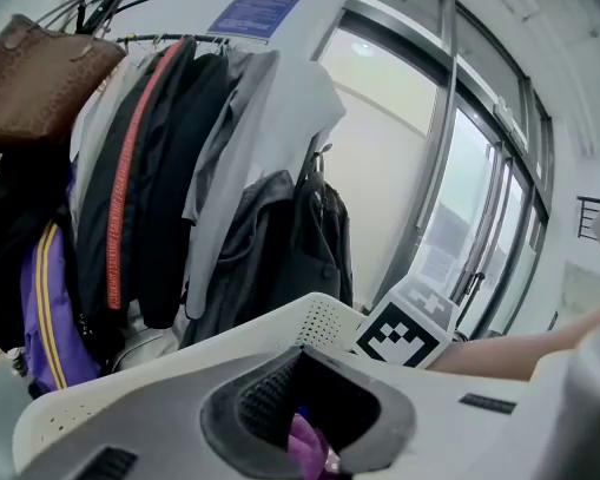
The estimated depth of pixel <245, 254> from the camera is 40.5 centimeters.
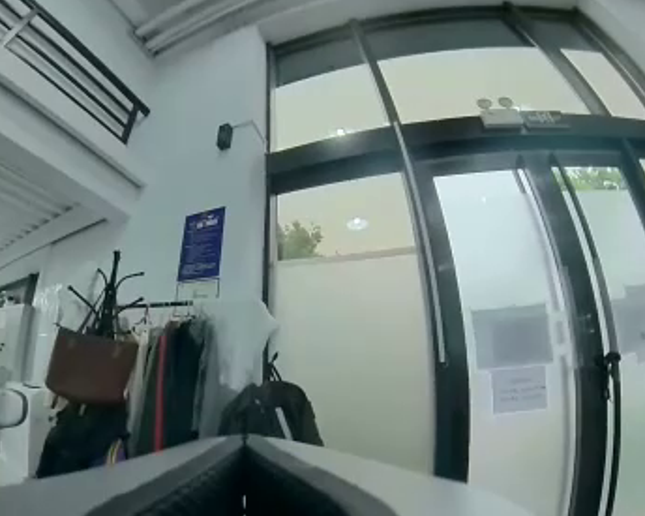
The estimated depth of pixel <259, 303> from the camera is 119.9 centimeters.
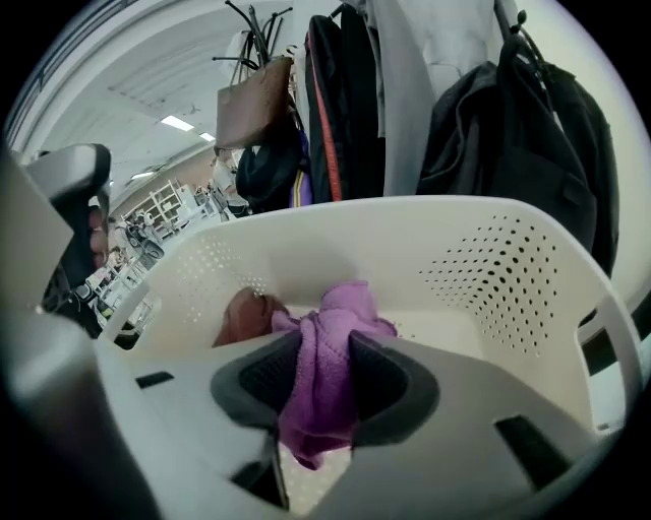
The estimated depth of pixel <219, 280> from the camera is 18.9 centimeters.
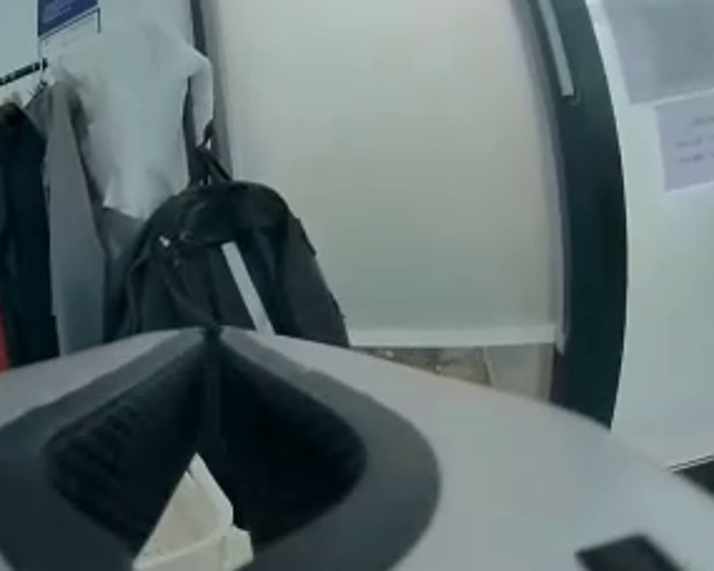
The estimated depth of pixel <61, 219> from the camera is 47.1 centimeters.
